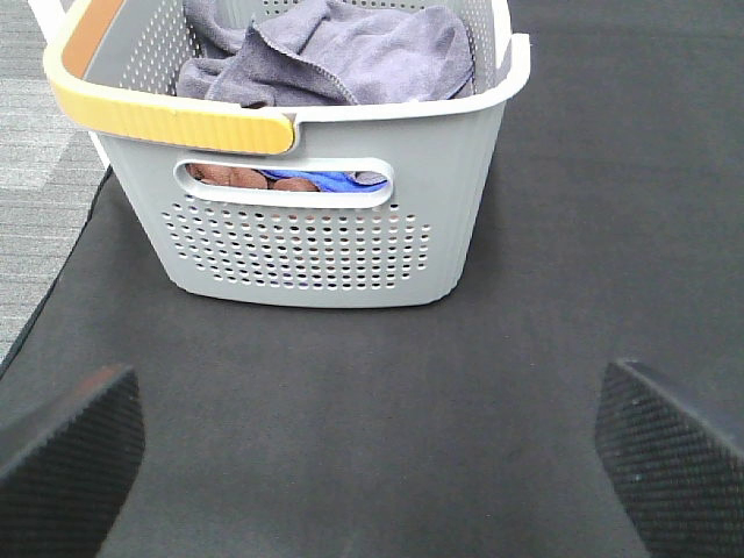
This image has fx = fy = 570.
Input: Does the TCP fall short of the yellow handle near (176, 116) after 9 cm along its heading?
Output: yes
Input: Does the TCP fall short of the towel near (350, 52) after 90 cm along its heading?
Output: no
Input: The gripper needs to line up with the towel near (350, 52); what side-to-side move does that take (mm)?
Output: left by 11 mm
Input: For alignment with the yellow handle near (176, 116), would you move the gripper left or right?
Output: left
